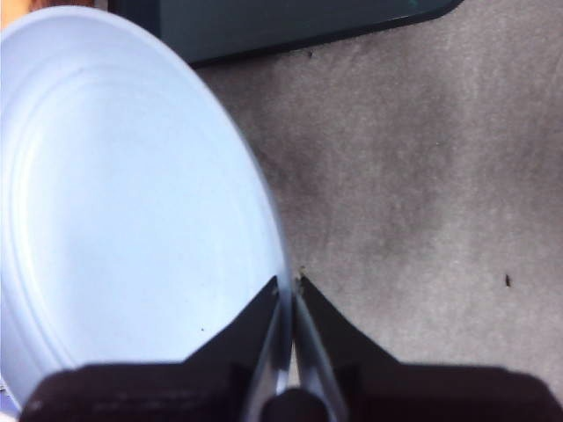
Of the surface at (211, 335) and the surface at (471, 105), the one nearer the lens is the surface at (211, 335).
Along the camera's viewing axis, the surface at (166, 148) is sixteen centimetres out.
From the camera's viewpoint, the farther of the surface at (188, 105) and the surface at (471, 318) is the surface at (471, 318).
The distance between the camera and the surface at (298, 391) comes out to seven centimetres.
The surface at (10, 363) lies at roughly twenty-one centimetres from the camera.
